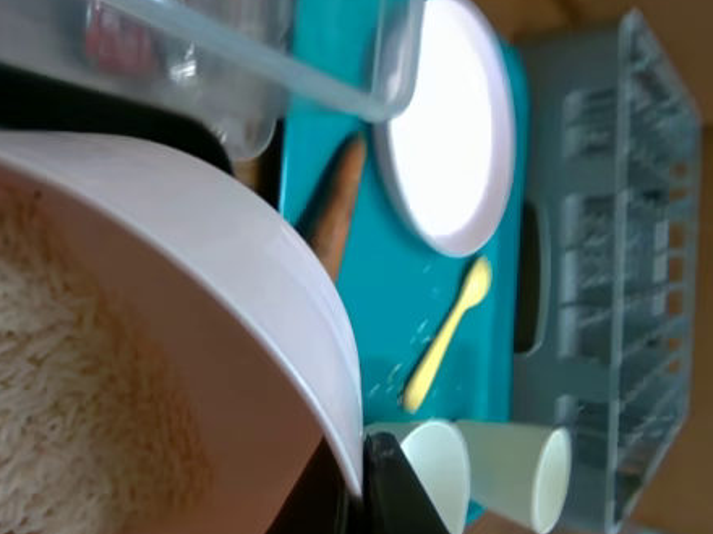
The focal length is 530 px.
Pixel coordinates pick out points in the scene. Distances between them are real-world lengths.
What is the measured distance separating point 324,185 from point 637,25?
0.350 meters

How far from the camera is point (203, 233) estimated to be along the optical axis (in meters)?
0.083

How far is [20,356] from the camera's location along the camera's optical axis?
0.421ft

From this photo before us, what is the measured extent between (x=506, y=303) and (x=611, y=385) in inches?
4.69

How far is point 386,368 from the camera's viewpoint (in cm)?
35.5

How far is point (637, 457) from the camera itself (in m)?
0.647

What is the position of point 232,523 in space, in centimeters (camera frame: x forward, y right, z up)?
(13.3, -3.2, -6.5)

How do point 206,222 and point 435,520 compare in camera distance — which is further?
point 206,222

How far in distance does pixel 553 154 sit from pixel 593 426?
25.8 cm

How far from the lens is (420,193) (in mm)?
361

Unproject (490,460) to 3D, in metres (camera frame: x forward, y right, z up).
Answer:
(0.394, 0.101, -0.146)

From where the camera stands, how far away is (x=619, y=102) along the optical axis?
1.524ft

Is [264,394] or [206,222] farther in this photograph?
[264,394]

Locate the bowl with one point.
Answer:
[245, 283]

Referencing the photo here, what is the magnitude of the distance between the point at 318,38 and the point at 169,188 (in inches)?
9.00

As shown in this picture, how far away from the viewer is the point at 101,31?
0.617 feet

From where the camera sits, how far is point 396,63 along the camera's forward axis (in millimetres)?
187

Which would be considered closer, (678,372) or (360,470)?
(360,470)
